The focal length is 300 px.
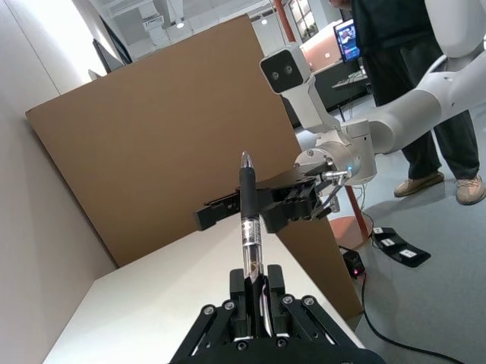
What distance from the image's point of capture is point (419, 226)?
165.8 cm

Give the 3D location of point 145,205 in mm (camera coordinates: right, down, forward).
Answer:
(-312, 89, 942)

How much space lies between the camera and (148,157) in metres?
0.91

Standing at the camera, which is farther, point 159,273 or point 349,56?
point 349,56

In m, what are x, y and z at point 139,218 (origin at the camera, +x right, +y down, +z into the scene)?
(-0.334, 0.131, 0.950)

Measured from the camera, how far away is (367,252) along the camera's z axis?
5.284 ft

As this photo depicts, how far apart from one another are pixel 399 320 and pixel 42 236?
1.21 m

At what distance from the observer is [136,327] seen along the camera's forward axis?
1.734 ft

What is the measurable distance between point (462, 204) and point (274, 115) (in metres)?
1.43

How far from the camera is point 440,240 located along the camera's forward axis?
147.4 cm

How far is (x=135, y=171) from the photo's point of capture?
36.14 inches

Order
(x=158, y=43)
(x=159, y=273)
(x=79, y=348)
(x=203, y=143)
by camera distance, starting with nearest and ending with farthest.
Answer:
(x=79, y=348)
(x=159, y=273)
(x=203, y=143)
(x=158, y=43)

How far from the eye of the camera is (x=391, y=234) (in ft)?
5.25

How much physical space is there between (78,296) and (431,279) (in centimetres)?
131.3

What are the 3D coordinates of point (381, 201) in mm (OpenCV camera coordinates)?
(985, 171, 2139)

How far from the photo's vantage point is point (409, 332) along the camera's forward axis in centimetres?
105.7

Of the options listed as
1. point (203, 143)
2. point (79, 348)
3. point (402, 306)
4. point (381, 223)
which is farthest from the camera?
point (381, 223)

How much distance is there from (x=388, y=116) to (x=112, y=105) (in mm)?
755

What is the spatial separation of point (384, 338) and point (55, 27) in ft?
6.79

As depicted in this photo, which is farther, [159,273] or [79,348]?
[159,273]

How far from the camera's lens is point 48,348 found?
0.57 m

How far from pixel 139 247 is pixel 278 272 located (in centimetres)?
89.3

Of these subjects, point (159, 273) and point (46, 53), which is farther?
point (46, 53)
